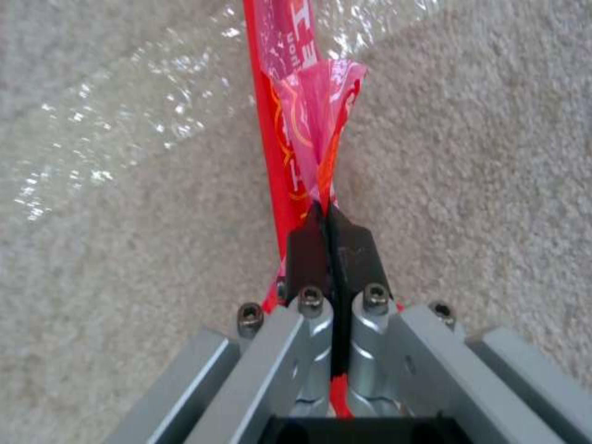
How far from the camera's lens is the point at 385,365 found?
0.289ft

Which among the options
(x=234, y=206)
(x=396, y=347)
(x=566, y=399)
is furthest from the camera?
(x=234, y=206)

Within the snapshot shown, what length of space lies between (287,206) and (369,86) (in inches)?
2.30

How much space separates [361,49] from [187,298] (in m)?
0.126

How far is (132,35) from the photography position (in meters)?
0.149

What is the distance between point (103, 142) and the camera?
153 mm

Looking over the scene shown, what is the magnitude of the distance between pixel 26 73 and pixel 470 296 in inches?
9.41

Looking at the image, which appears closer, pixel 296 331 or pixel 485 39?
pixel 296 331

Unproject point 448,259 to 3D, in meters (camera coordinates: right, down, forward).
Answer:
(0.073, 0.014, 0.144)

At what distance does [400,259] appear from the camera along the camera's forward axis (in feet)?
0.478

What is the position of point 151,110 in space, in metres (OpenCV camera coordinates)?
(-0.073, -0.042, 0.151)

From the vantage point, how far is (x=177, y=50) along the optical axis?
14.8 centimetres

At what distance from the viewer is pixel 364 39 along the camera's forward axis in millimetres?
142

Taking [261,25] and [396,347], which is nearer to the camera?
[396,347]

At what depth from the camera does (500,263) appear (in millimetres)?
142

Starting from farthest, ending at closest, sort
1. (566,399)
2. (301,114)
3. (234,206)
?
(234,206)
(301,114)
(566,399)

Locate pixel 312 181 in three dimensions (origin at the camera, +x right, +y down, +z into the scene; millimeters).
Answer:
(7, -13, 130)

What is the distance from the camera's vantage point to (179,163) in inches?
5.94

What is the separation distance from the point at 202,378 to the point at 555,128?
0.550 feet

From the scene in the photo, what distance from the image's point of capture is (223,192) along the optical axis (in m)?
0.150

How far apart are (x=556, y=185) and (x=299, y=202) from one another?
12.0cm

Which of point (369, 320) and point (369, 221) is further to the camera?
point (369, 221)

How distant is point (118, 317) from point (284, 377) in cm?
12.6
